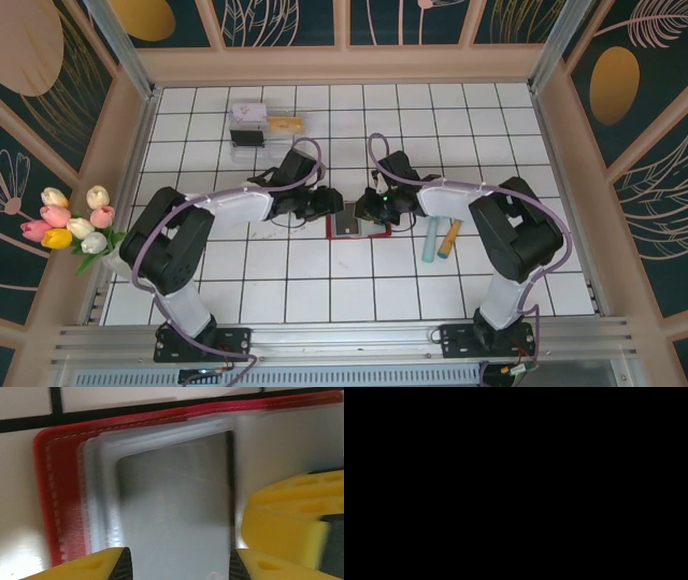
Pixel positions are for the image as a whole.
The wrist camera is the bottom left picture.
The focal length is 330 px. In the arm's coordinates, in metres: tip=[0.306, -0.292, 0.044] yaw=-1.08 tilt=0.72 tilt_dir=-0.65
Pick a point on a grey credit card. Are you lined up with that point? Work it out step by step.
Grey credit card: at (178, 517)
Spot straight below the gripper: (132, 530)
Gap right in the image ~ 0.020 m
Gap up in the image ~ -0.001 m
Image right, in the arm's axes = (cos(yaw), sin(yaw)) = (cos(-1.08), sin(-1.08)) = (0.471, -0.882)
Image up, in the arm's axes = (-sin(yaw), cos(yaw)) = (0.882, 0.471)
Move = gap right * image right + gap up * image up = 0.020 * (0.471, -0.882) + (-0.001) * (0.882, 0.471) = (0.009, -0.018) m
New position = tip + move = (0.306, -0.292) + (0.009, -0.018) = (0.315, -0.310) m
Length of the move = sqrt(0.009**2 + (-0.018)**2) = 0.02012 m
Lined up (within 0.02 m)? 0.02012 >= 0.02, so no
